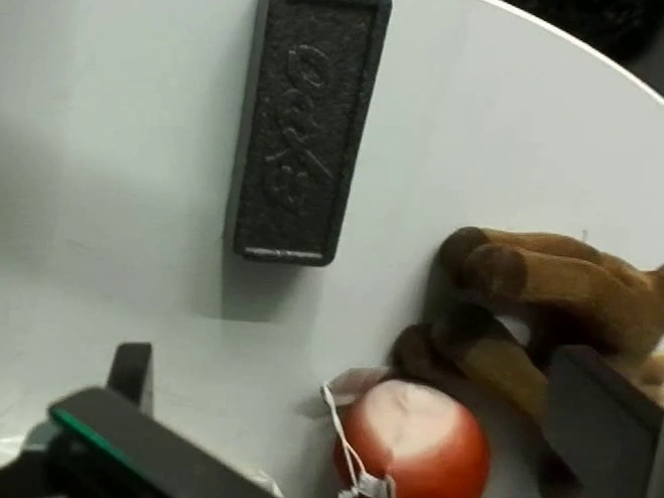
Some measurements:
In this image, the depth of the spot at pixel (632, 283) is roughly 39.5 centimetres.
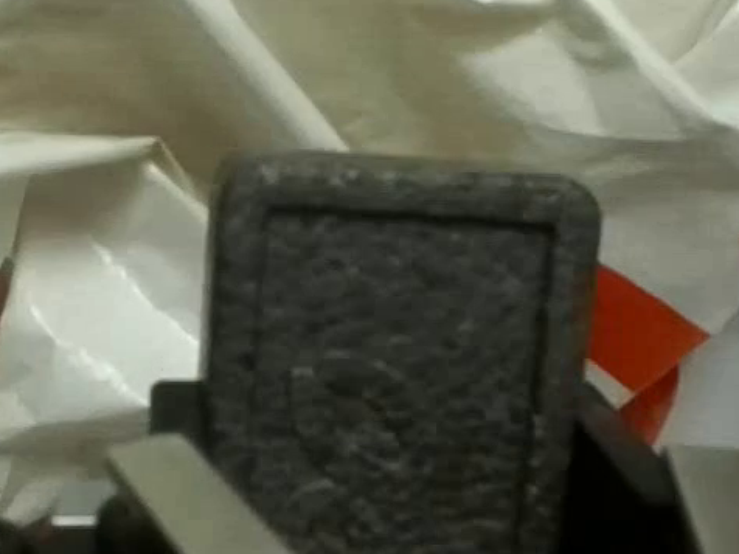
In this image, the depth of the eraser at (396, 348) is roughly 15.2 centimetres.
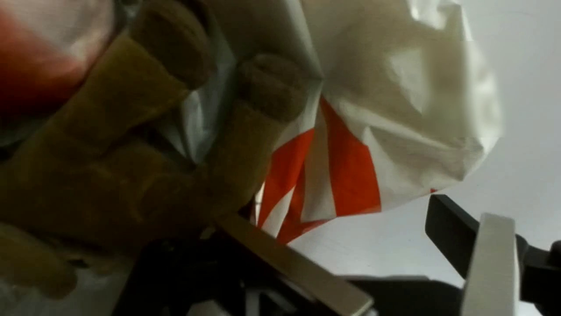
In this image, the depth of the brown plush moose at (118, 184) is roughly 12.7 centimetres.
